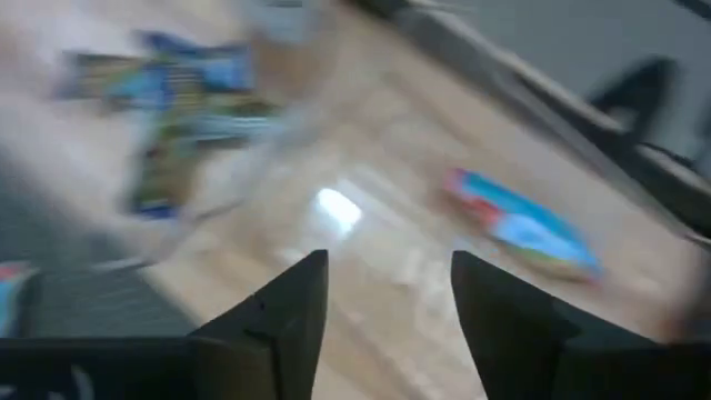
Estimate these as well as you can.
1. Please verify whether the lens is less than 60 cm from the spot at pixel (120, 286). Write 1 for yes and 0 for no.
1
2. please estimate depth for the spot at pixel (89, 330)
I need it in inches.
9.9 in
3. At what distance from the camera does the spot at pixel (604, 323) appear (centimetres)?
6.4 cm
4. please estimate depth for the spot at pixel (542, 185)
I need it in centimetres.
29.1 cm
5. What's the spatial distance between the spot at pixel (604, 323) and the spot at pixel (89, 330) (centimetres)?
30.7 cm
